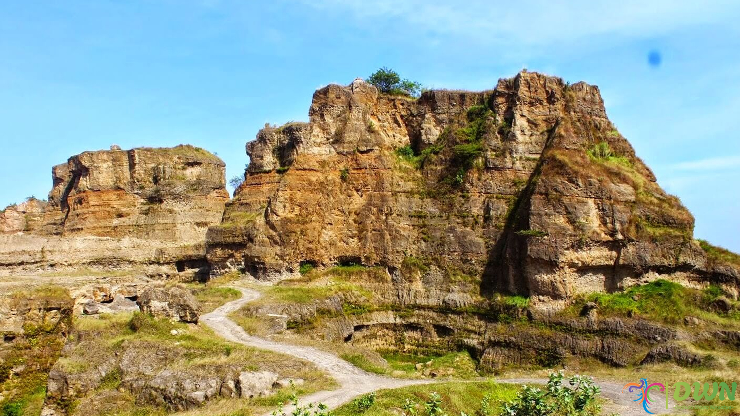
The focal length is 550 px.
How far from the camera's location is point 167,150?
40250mm

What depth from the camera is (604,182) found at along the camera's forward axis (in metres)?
24.8

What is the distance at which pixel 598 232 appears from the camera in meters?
23.9

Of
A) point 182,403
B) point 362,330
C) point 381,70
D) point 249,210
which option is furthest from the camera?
point 381,70

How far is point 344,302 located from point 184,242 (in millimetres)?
16601

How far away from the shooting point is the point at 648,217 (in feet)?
80.2

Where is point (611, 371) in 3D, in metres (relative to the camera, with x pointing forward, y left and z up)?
(20.53, -8.98, -6.06)

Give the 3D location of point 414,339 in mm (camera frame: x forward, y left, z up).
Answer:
(25859, -2101, -6175)

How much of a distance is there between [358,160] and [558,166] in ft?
33.5

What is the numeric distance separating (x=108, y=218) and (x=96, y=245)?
161 inches

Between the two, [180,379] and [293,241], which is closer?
[180,379]

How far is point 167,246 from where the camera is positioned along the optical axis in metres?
36.3

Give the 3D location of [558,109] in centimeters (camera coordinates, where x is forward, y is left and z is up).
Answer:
(2820, -961, 500)

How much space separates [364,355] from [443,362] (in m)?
5.30

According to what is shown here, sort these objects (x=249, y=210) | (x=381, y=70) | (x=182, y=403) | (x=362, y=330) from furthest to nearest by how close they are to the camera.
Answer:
(x=381, y=70) → (x=249, y=210) → (x=362, y=330) → (x=182, y=403)

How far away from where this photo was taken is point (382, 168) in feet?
95.4

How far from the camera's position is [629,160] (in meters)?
27.5

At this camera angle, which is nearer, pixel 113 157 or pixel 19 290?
pixel 19 290

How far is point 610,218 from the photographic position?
24.2m

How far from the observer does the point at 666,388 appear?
16625 millimetres

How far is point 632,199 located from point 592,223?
2430mm

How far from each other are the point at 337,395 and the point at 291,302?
32.9ft

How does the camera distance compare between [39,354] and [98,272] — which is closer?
[39,354]
